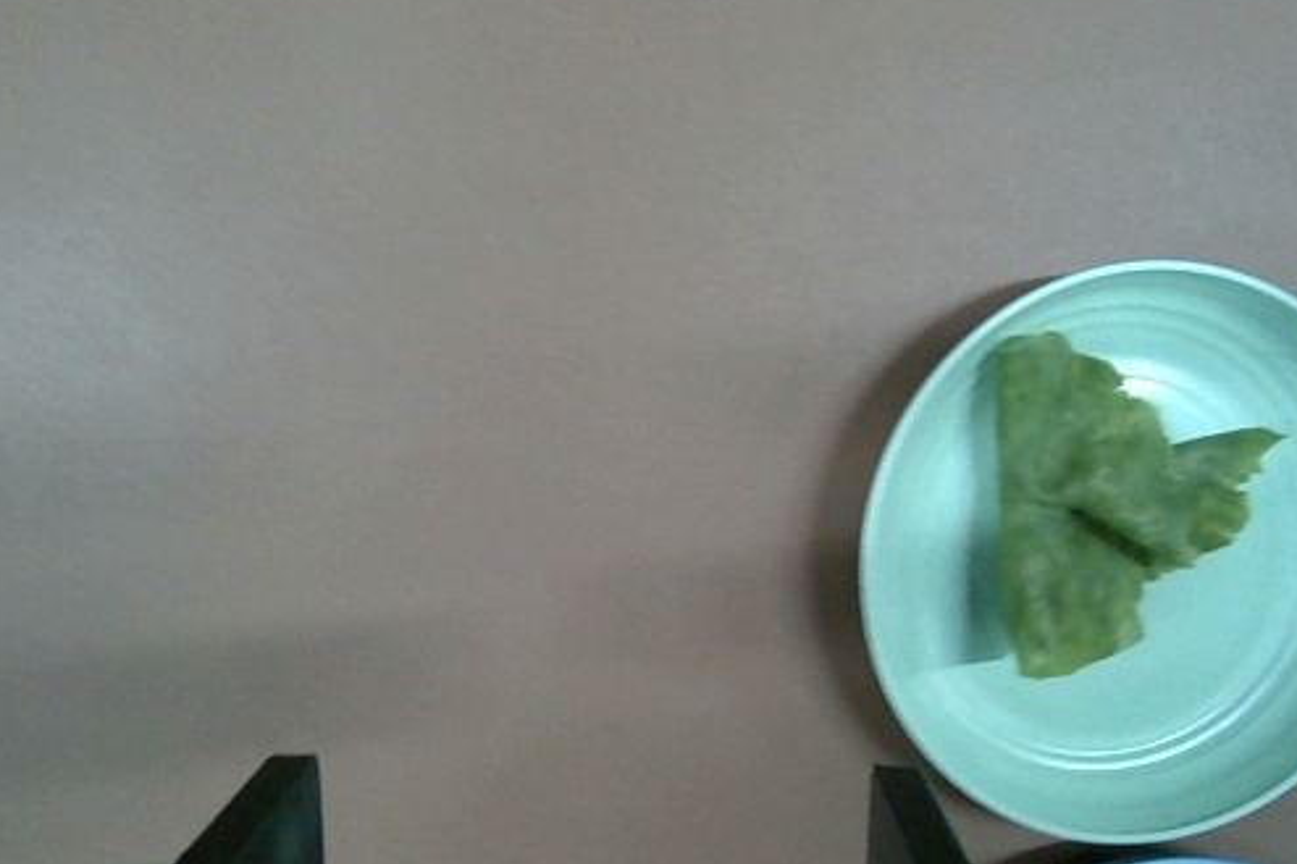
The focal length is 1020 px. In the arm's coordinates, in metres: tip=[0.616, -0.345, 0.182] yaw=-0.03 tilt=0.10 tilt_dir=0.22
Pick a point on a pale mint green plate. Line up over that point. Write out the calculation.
Pale mint green plate: at (1266, 652)
Going straight down, the gripper lands at: (576, 585)
Error right in the image ≈ 0.249 m
Error up in the image ≈ -0.036 m
Image right, in the arm's axes = (cos(yaw), sin(yaw)) = (cos(-0.03), sin(-0.03)) = (1.000, -0.030)
Image up, in the arm's axes = (-sin(yaw), cos(yaw)) = (0.030, 1.000)
Move = error right × image right + error up × image up = 0.249 × (1.000, -0.030) + (-0.036) × (0.030, 1.000) = (0.248, -0.043) m
Goal = tip + move = (0.616, -0.345) + (0.248, -0.043) = (0.864, -0.388) m
Distance to move = √(0.248² + (-0.043)²) = 0.252 m
Already lined up (within 0.02 m)? 0.252 ≥ 0.02, so no
